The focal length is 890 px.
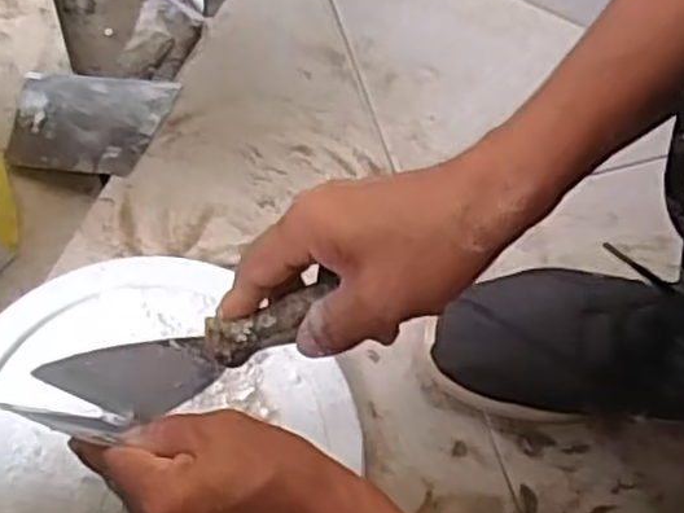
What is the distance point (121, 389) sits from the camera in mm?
487

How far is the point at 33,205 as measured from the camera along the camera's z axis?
29.79 inches

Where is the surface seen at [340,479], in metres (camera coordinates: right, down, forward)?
(-0.001, 0.101, 0.399)

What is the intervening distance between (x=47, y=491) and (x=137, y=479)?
22.1 centimetres

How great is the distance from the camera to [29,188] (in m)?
0.754

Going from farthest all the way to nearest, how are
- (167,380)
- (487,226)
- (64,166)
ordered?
(64,166)
(167,380)
(487,226)

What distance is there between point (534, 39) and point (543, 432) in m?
0.360

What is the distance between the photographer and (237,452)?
15.63 inches

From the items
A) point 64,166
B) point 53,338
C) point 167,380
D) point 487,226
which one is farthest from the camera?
point 64,166

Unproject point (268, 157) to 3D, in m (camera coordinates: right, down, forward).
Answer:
(-0.062, -0.082, 0.753)

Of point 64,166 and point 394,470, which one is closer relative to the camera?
point 394,470

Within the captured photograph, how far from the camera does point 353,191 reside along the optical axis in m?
0.394

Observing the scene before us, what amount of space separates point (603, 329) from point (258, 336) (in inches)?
11.11

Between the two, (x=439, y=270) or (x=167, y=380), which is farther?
(x=167, y=380)

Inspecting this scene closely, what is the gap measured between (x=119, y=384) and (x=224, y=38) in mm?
408

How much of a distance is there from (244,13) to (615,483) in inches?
19.60

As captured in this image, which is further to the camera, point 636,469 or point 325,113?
point 325,113

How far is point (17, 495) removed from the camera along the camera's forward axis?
0.586 meters

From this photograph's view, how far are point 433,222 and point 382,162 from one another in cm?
37.8

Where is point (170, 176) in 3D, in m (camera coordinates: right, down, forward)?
(-0.140, -0.065, 0.727)

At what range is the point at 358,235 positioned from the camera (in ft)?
1.256

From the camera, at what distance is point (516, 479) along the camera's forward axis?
0.656m

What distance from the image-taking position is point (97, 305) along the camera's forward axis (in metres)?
0.658
